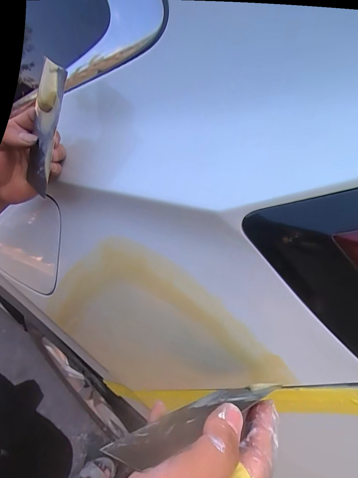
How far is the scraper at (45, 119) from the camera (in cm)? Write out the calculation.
Edge pixels: (55, 64), (33, 188)
Physical span ≈ 13.6 cm
Span in pixels = √((55 − 33)² + (188 − 64)²) = 126 px
Focal length ≈ 250 px
Distance = focal length × physical span / span in pixels = 250 × 13.6 / 126 = 27.0 cm
